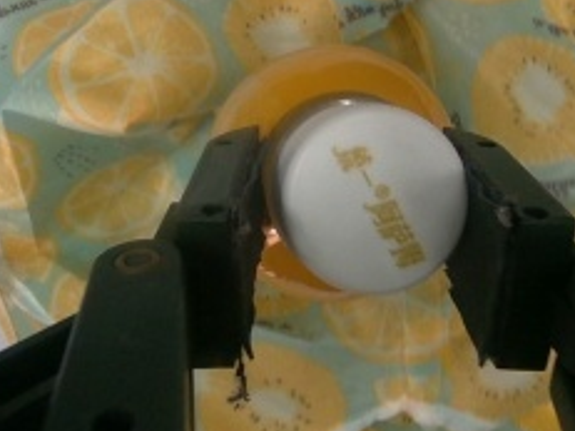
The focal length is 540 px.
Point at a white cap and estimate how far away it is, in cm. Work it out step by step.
Location: (367, 193)
Endpoints: (298, 123), (439, 264)
Apparent size = sqrt((439 - 298)**2 + (264 - 123)**2) = 199 px
Actual size ~ 3.3 cm
Distance = focal length * actual size / apparent size = 540 * 3.3 / 199 = 9.0 cm
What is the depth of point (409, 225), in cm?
9.0
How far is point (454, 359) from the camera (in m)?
0.175
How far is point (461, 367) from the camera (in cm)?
17.5
